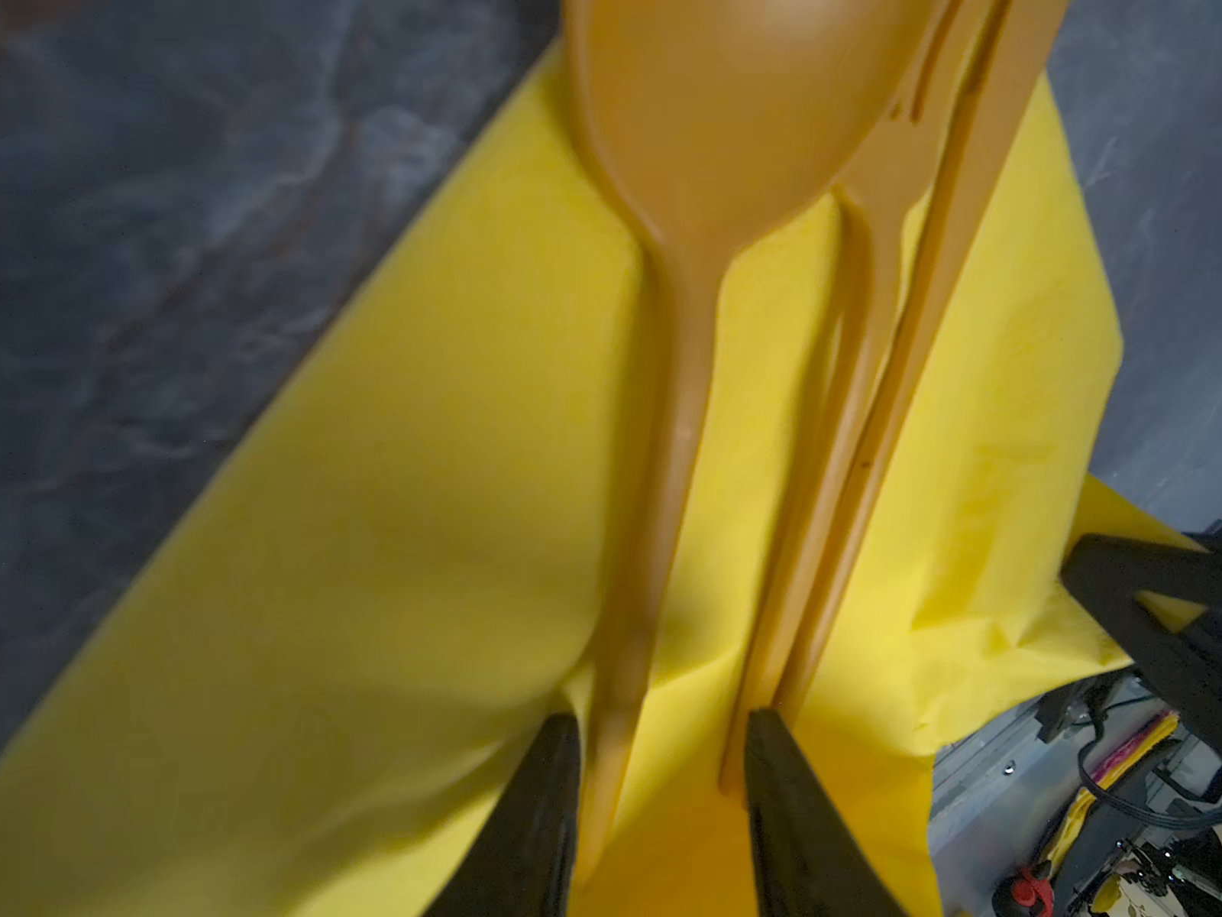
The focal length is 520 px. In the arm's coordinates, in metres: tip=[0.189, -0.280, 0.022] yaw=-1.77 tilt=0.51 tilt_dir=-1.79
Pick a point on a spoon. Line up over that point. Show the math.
Spoon: at (727, 97)
Going straight down, the gripper lands at: (641, 737)
Gap right in the picture: about 0.010 m
Gap up in the picture: about 0.095 m
Picture right, in the arm's axes = (cos(yaw), sin(yaw)) = (cos(-1.77), sin(-1.77)) = (-0.198, -0.980)
Picture up, in the arm's axes = (-sin(yaw), cos(yaw)) = (0.980, -0.198)
Move = gap right * picture right + gap up * picture up = 0.010 * (-0.198, -0.980) + 0.095 * (0.980, -0.198) = (0.091, -0.029) m
Target = tip + move = (0.189, -0.280) + (0.091, -0.029) = (0.280, -0.309) m
Distance to move = sqrt(0.091^2 + (-0.029)^2) = 0.096 m
Lined up to begin with (within 0.02 m)? 0.096 >= 0.02, so no
